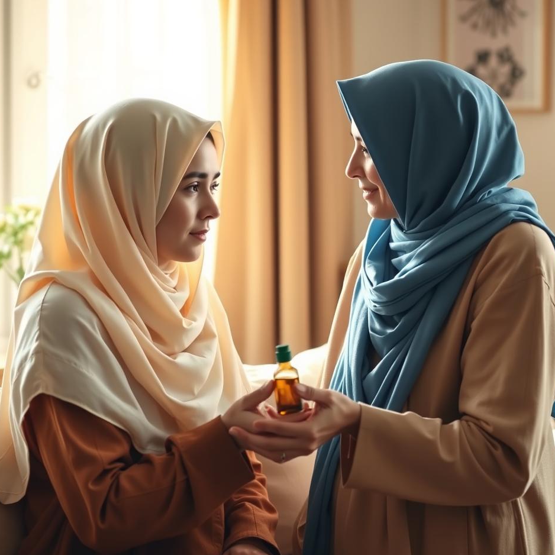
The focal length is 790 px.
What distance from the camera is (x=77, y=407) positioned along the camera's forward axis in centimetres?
145

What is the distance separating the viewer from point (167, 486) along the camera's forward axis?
4.71ft

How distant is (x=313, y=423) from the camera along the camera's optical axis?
138 centimetres

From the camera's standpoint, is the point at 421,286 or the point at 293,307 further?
the point at 293,307

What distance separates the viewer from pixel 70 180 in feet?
5.46

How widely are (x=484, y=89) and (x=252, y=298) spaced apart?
74.8 inches

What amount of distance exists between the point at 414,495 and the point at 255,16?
2336 mm

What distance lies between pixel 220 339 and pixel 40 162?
4.65 feet

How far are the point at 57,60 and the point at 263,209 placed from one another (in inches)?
38.7

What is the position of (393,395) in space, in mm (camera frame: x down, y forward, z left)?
(225, 1509, -221)

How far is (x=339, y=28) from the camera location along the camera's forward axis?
3.55 metres

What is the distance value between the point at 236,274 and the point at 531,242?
6.72 ft

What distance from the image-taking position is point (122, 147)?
1613 millimetres

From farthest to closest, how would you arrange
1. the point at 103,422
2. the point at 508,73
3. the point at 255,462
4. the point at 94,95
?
the point at 508,73 > the point at 94,95 > the point at 255,462 > the point at 103,422

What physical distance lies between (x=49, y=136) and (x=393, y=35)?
1.84 meters

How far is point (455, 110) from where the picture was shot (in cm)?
151

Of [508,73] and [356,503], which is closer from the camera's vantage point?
[356,503]

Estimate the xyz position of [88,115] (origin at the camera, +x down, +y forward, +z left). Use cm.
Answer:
(-60, 296, 70)

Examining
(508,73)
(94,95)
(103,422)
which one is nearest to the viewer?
(103,422)

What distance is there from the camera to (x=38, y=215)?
283 cm

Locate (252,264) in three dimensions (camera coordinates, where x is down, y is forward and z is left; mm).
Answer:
(-53, 3330, 103)

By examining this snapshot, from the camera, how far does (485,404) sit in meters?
1.39
